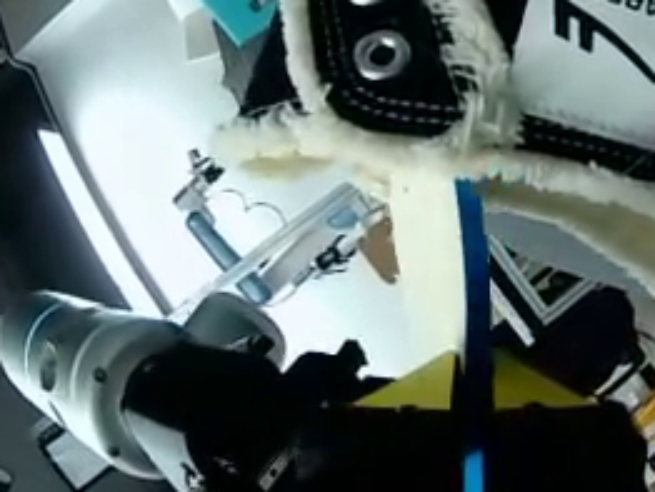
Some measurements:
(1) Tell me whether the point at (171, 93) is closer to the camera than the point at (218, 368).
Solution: No.
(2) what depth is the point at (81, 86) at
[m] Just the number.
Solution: 3.36
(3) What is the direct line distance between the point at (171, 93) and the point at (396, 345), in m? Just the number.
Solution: 2.16
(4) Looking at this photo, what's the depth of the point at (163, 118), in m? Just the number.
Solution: 3.34
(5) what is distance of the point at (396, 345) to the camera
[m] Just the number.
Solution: 3.06
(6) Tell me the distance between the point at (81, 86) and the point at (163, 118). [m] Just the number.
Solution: 0.73
